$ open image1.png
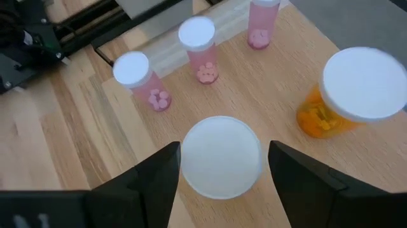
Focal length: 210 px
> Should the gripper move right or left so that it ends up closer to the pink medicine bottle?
left
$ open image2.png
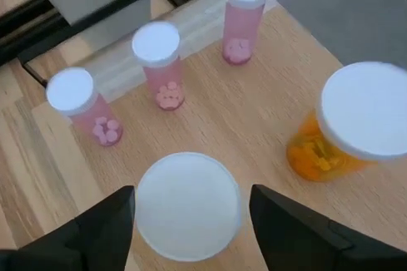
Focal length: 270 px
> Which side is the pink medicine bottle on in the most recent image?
left
